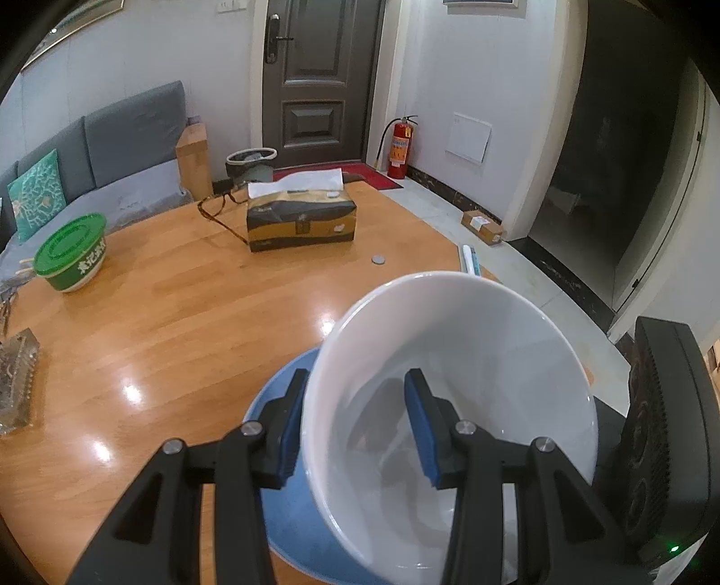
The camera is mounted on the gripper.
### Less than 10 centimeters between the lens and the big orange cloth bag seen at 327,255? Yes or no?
not in this picture

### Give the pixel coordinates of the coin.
379,258

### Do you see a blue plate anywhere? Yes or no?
yes

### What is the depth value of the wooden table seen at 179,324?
27.5 centimeters

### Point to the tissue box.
301,218

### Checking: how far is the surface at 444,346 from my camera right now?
14.0 centimeters

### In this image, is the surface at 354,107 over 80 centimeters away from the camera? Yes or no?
yes

